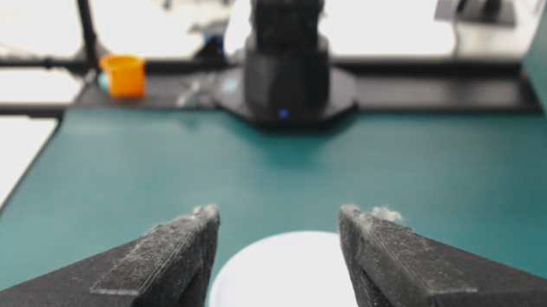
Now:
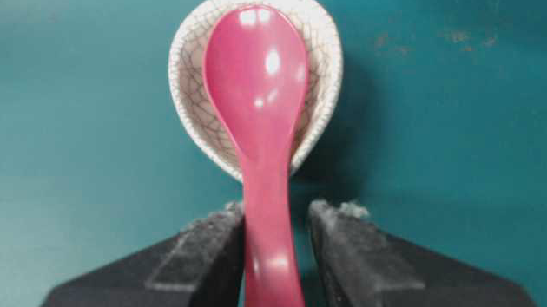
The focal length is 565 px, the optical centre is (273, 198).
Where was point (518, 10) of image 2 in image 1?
out of view
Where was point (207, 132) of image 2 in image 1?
out of view
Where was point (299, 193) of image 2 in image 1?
out of view
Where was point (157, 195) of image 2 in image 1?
out of view
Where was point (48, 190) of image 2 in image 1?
out of view
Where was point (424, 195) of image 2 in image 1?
out of view
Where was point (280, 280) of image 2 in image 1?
out of view
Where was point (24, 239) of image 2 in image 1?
out of view
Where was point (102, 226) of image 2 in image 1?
out of view
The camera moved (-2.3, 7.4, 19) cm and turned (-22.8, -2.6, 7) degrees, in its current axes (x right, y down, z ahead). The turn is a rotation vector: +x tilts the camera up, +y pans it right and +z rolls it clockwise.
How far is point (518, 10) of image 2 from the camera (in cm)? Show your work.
Match in image 1: out of view, so can't triangulate
Depth: about 22.4 cm
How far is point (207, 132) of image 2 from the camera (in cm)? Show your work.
Match in image 1: out of view, so can't triangulate
Depth: about 18.5 cm
